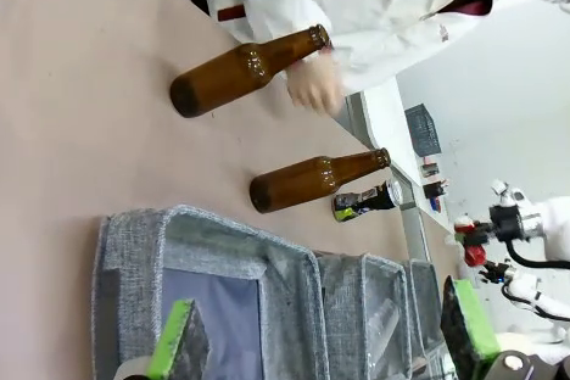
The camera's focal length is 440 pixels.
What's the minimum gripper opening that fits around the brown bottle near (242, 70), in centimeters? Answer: About 5.2 cm.
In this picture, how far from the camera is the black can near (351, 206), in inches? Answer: About 32.4 in.
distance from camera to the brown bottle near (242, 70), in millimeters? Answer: About 451 mm.
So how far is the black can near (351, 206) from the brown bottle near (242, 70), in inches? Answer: About 16.9 in.
